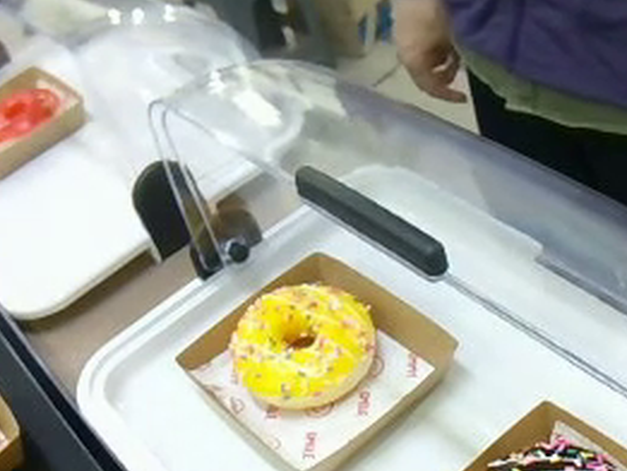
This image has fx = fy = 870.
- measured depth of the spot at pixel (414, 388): 51.2 centimetres
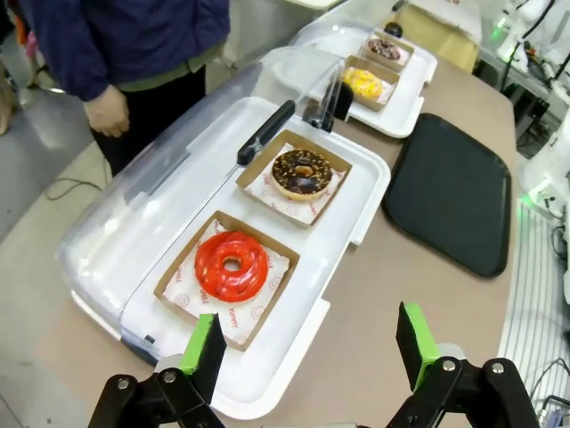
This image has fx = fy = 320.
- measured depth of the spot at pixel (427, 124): 64.9 centimetres
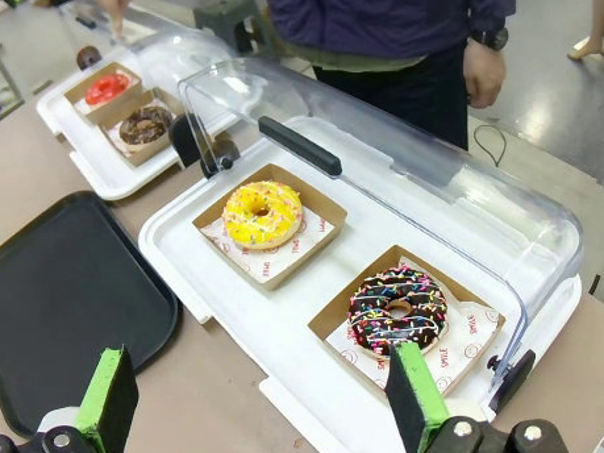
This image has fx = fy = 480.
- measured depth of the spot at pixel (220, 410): 44.3 centimetres
